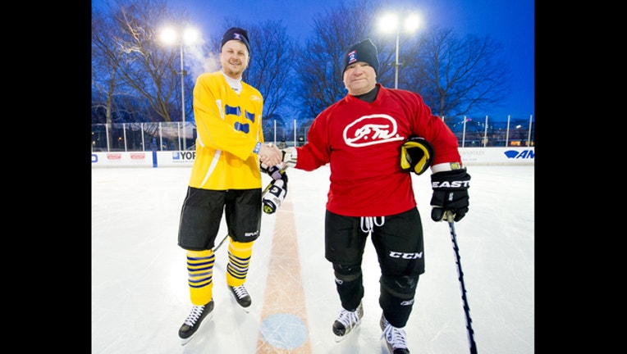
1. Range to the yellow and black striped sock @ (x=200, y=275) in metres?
It's about 1.88 m away.
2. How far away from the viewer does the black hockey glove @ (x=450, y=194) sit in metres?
It's 1.64 m away.
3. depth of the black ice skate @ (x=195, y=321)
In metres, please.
1.79 m, roughly.
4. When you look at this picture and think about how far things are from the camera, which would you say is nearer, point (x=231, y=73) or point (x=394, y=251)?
Point (x=394, y=251), by the look of it.
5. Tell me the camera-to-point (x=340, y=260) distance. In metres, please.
It's roughly 1.76 m from the lens.
